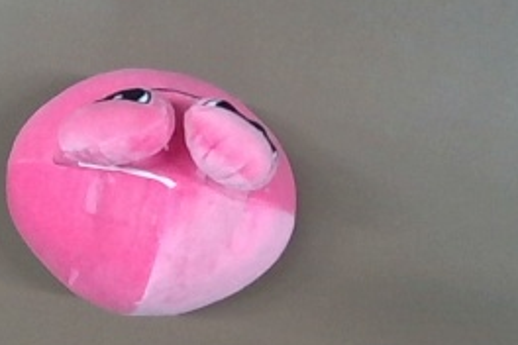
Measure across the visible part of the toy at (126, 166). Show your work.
True size ≈ 16.9 cm
Edges: (57, 97), (245, 285)
Apparent size = √((245 - 57)² + (285 - 97)²) = 266 px
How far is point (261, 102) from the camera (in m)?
0.551
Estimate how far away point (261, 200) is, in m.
0.452
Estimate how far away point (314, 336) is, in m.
0.583
